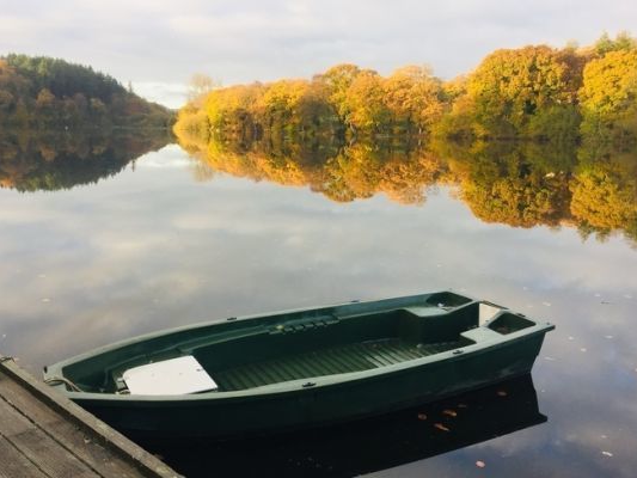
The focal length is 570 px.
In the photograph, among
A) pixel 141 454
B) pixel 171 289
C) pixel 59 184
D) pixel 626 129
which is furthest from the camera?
pixel 626 129

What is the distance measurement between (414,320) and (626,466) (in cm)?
355

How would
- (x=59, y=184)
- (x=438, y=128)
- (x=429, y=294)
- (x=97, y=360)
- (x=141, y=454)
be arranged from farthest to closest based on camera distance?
(x=438, y=128)
(x=59, y=184)
(x=429, y=294)
(x=97, y=360)
(x=141, y=454)

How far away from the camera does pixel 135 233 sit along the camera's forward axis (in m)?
19.0

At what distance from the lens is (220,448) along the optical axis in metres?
6.91

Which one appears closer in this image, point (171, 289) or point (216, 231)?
point (171, 289)

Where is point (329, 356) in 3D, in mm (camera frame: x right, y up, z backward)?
(167, -1823, -8789)

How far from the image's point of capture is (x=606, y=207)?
82.8ft

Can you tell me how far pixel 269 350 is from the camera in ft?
27.8

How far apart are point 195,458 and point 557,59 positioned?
73477 millimetres

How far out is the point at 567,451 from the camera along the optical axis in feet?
24.2

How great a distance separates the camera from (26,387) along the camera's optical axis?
573 centimetres

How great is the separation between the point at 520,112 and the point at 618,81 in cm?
1114

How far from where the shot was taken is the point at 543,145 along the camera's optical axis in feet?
224

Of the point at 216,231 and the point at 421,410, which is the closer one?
the point at 421,410

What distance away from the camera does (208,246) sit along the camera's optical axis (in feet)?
57.4

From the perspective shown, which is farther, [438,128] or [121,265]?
[438,128]

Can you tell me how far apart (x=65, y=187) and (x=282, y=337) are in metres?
25.3

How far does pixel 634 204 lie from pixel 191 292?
2155cm

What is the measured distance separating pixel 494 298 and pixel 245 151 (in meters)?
53.9

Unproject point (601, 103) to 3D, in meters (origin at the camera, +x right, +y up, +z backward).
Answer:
(31.69, 15.18, -63.50)

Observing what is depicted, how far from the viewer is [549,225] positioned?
2193cm

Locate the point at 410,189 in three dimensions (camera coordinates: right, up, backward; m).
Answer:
(5.10, 2.75, -31.43)
